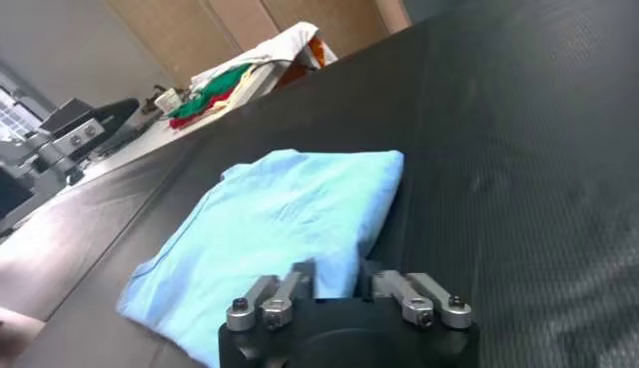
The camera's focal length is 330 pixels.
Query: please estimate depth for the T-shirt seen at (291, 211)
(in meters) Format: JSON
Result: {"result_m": 0.297}
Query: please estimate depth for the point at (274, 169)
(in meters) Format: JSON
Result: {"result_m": 0.357}
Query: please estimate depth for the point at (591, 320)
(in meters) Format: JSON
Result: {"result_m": 0.146}
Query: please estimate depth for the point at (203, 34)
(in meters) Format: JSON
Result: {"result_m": 2.093}
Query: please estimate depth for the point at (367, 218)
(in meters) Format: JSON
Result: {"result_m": 0.247}
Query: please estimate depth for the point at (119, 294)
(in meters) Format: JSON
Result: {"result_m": 0.434}
